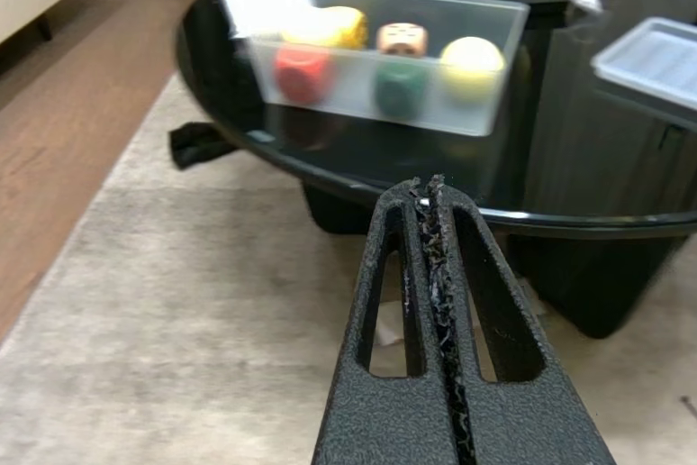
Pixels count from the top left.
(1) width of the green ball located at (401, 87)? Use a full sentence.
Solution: The real-world width of the green ball located at (401, 87) is close to 49mm.
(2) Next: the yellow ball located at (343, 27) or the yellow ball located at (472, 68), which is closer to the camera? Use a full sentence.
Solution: Of the yellow ball located at (343, 27) and the yellow ball located at (472, 68), the lower depth value goes to the yellow ball located at (472, 68).
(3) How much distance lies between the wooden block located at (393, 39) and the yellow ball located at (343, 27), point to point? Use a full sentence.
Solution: The segment joining the wooden block located at (393, 39) and the yellow ball located at (343, 27) has a length of 59mm.
